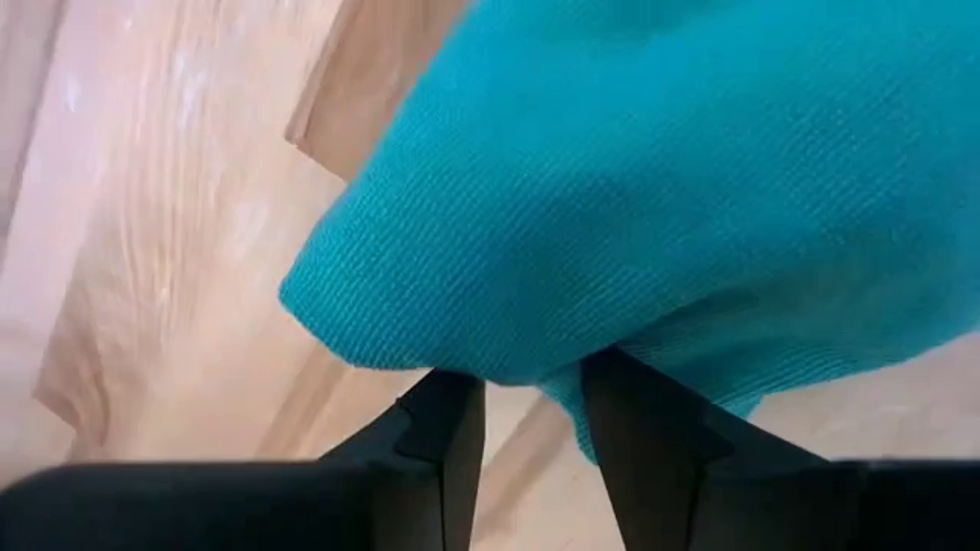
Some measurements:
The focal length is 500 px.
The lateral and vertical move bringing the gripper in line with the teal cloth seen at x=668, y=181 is 2 cm to the right and 4 cm up.
